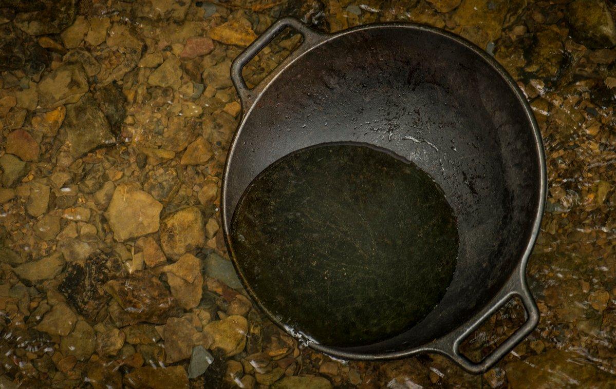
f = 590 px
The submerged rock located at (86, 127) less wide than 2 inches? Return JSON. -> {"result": false}
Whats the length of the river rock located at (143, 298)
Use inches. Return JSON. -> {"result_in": 3.5}
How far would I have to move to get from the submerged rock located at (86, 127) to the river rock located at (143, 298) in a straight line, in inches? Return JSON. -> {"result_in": 8.3}
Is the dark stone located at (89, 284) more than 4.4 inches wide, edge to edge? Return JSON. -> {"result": false}
